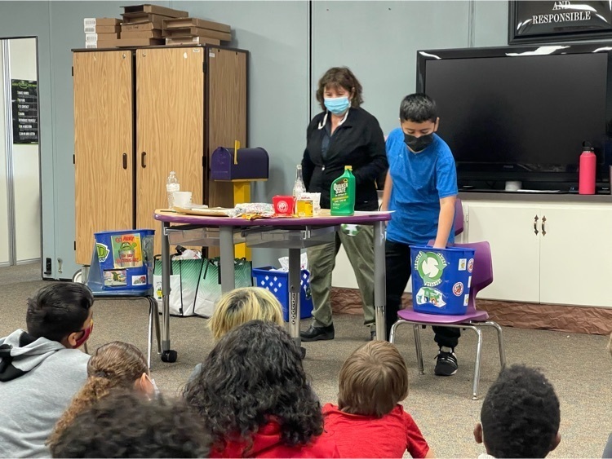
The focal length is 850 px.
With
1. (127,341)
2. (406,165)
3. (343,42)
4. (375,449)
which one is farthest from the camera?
(343,42)

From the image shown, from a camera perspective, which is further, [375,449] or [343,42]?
[343,42]

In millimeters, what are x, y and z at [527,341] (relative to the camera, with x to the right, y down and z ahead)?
(1261, 636, 4852)

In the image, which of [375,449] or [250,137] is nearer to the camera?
[375,449]

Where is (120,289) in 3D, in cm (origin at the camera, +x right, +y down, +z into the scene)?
(-90, 29, 416)

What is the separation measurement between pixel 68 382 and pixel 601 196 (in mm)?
3591

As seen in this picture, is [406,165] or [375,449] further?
[406,165]

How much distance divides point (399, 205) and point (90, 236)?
10.4 feet

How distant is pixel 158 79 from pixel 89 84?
0.64 meters

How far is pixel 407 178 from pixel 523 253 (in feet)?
4.74

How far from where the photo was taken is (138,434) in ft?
3.16

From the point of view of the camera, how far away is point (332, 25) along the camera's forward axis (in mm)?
5941

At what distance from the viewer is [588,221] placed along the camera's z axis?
4961mm

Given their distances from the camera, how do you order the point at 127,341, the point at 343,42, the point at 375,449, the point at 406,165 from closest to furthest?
1. the point at 375,449
2. the point at 406,165
3. the point at 127,341
4. the point at 343,42

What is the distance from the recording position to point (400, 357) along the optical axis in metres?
2.28

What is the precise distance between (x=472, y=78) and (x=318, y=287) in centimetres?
167

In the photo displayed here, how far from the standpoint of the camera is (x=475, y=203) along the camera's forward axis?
204 inches

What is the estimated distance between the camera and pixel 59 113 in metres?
6.95

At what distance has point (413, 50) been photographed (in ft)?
18.6

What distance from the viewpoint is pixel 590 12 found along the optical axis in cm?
509

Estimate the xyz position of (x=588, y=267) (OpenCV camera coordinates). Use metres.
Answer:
(1.66, 0.22, 5.00)

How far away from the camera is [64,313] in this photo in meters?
2.48

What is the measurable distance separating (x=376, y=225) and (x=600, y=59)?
204 cm
